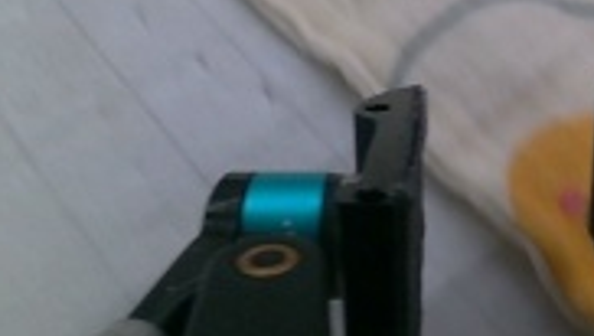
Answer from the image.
Query: How far is it from the spot at pixel (x=363, y=11) over to the spot at pixel (x=265, y=135)?
[A] 3.5 cm [B] 5.3 cm
Result: [A]
Query: Tell me how far into the scene the spot at pixel (x=171, y=79) sits, measured from the camera.
[A] 13.8 cm [B] 7.2 cm
Result: [A]
Query: Figure out the depth difference between the spot at pixel (x=285, y=11) and the closer spot at pixel (x=527, y=203)
[A] 9.9 cm [B] 4.5 cm [C] 2.1 cm [D] 0.9 cm
Result: [C]
